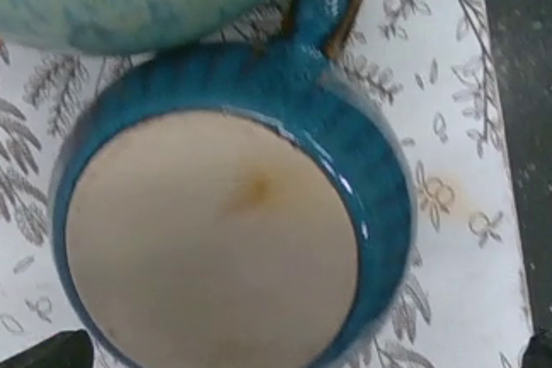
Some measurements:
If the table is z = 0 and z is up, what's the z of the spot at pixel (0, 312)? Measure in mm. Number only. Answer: 0
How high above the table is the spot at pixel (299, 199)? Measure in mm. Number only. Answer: 63
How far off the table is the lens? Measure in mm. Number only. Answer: 204
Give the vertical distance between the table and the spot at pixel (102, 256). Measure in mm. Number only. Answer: 63
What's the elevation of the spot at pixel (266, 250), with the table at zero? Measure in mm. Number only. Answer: 63
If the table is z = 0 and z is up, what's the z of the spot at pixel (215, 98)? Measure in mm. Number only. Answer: 60
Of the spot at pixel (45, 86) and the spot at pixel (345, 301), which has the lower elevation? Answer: spot at pixel (45, 86)
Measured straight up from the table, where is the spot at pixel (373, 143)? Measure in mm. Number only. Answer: 52
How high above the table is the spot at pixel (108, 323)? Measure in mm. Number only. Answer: 64
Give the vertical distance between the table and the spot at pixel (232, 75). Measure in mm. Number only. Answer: 56
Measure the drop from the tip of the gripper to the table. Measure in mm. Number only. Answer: 71
